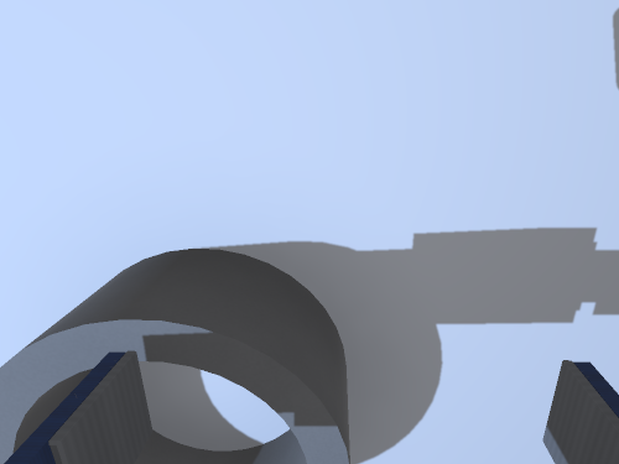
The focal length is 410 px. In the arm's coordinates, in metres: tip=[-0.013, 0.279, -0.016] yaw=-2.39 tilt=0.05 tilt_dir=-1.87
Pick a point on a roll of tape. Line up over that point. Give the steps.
Roll of tape: at (227, 338)
Where the gripper would land: (343, 291)
Gap right in the picture ~ -0.027 m
Gap up in the picture ~ 0.010 m (measured parallel to the ground, though from here the point appears below the landing spot)
Picture right, in the arm's axes = (cos(yaw), sin(yaw)) = (cos(-2.39), sin(-2.39)) = (-0.731, -0.683)
Picture up, in the arm's axes = (-sin(yaw), cos(yaw)) = (0.683, -0.731)
Move = gap right * picture right + gap up * picture up = -0.027 * (-0.731, -0.683) + 0.010 * (0.683, -0.731) = (0.027, 0.011) m
Target = tip + move = (-0.013, 0.279) + (0.027, 0.011) = (0.014, 0.290) m
Distance to move = sqrt(0.027**2 + 0.011**2) = 0.029 m
Lined up before moving (within 0.02 m)? 0.029 >= 0.02, so no
